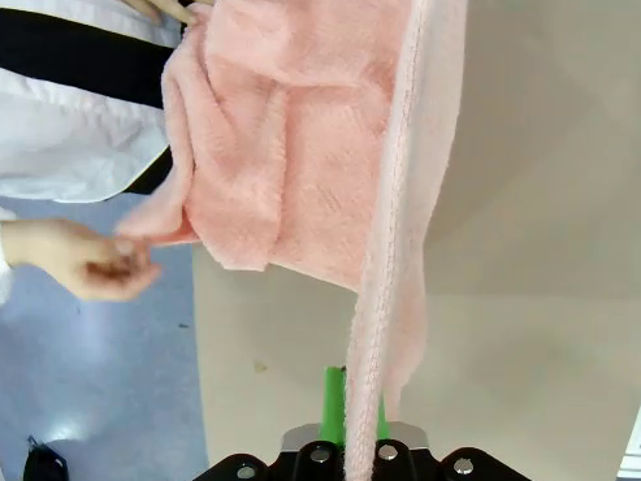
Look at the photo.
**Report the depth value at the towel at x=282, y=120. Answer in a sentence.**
The towel at x=282, y=120 sits about 51.4 centimeters away.

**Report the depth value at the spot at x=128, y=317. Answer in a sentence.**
The spot at x=128, y=317 sits about 188.4 centimeters away.

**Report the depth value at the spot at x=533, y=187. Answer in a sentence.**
The spot at x=533, y=187 sits about 46.6 centimeters away.

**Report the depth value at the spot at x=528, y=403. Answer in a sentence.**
The spot at x=528, y=403 sits about 50.0 centimeters away.

